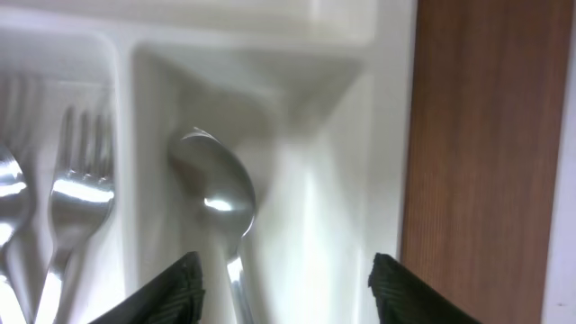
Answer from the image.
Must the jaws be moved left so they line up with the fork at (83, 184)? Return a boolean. true
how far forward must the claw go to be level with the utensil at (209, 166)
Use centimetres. Roughly 7.3 centimetres ahead of the tips.
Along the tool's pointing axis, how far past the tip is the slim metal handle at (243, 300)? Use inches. I'd say 2.1 inches.
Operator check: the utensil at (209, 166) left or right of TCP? Pretty sure it's left.
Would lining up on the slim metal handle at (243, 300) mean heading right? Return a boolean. false
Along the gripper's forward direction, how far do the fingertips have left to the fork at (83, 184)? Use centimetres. Around 5.6 centimetres to go.
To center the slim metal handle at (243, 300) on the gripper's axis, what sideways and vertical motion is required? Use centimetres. Move the gripper 2.6 centimetres left and 7.8 centimetres down.
